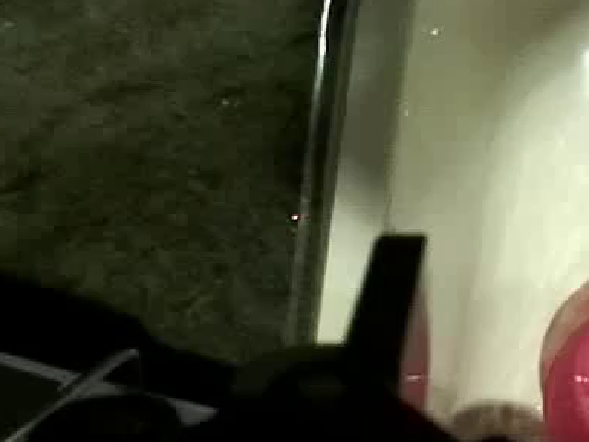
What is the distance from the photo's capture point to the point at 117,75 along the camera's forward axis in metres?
0.41

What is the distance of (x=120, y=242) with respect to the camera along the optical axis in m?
0.42

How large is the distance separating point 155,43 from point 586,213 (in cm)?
16.8

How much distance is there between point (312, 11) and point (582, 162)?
11.5 centimetres

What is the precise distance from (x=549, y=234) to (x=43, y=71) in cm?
19.2

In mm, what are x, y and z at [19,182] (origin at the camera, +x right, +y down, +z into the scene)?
(-95, -14, 427)

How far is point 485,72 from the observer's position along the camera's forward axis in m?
0.39

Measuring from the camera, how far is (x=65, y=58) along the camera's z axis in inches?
16.15

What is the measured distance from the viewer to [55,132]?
41.8cm

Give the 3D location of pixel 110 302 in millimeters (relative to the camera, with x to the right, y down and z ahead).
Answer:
(-63, 29, 426)

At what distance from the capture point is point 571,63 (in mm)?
390

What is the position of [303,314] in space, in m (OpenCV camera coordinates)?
(0.004, 0.032, 0.399)

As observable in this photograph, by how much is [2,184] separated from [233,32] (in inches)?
4.12

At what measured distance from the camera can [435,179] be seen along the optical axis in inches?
15.99

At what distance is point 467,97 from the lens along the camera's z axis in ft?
1.30

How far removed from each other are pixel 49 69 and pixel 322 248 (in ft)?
0.37

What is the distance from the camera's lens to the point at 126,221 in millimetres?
417

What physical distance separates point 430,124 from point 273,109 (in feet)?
0.18
